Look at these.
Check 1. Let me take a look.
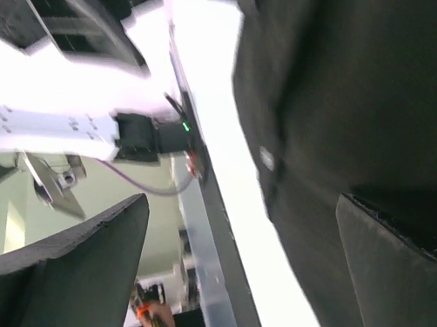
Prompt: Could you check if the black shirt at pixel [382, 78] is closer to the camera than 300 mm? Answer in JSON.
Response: {"answer": true}

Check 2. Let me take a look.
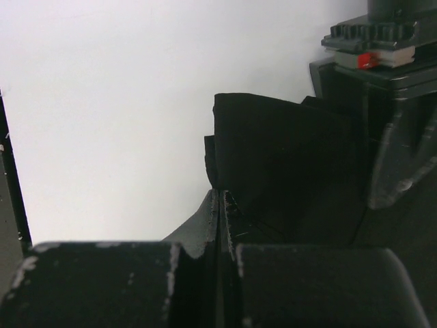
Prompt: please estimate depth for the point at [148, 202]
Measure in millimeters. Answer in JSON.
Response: {"answer_mm": 231}

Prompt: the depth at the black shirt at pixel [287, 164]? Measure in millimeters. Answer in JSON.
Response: {"answer_mm": 202}

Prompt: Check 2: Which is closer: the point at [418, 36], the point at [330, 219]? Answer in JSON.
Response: {"answer": "point at [418, 36]"}

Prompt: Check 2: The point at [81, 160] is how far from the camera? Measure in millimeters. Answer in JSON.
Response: {"answer_mm": 230}

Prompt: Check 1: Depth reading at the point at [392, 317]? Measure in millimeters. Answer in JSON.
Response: {"answer_mm": 92}

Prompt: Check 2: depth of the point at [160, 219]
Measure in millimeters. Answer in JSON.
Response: {"answer_mm": 231}

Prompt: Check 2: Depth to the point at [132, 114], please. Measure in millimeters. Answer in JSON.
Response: {"answer_mm": 227}

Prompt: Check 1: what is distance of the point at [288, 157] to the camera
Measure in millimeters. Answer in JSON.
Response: {"answer_mm": 210}

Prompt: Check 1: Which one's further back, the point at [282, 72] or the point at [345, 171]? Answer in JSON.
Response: {"answer": "point at [282, 72]"}

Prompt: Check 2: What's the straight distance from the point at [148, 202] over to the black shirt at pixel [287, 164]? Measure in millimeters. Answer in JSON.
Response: {"answer_mm": 121}

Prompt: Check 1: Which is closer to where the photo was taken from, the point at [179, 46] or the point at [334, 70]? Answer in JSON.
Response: {"answer": "point at [334, 70]"}

